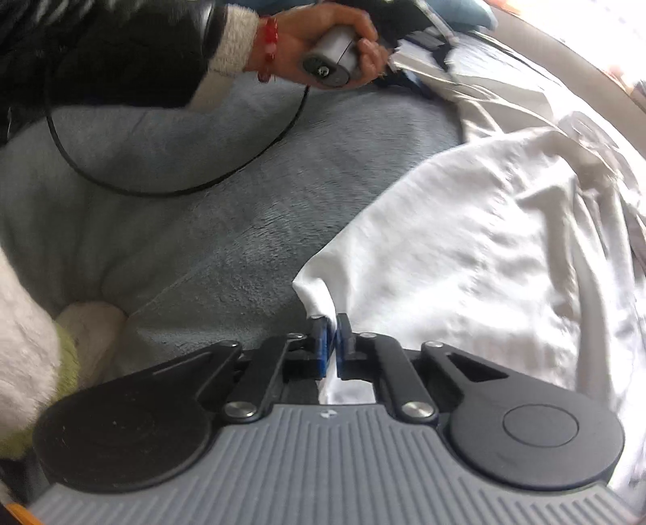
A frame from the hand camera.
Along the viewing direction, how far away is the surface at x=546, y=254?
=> 0.182 metres.
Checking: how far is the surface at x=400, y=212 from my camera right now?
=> That's 0.162 metres.
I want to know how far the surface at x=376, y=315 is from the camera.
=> 0.139 metres, roughly.
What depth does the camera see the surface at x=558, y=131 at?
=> Its depth is about 0.248 metres.
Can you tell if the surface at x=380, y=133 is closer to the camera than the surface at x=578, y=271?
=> no
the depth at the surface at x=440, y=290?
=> About 0.147 metres.
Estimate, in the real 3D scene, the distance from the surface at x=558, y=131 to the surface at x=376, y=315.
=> I get 0.317 metres.
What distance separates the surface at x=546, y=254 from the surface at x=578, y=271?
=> About 0.034 metres, straight-line.
